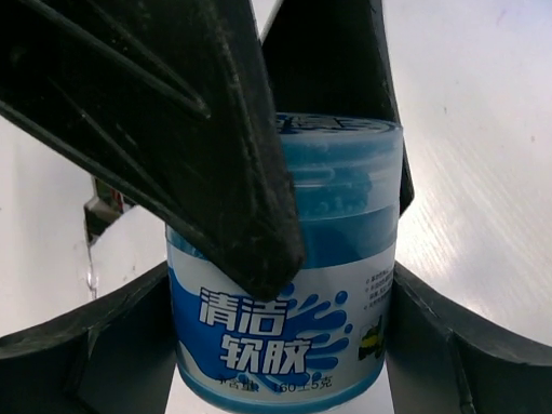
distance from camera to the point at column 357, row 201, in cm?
9.4 cm

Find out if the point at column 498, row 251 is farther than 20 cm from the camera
Yes

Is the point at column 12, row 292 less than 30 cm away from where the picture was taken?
No

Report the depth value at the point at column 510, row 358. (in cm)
5.9 cm

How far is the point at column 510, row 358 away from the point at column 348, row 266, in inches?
1.7 in

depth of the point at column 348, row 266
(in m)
0.096 m

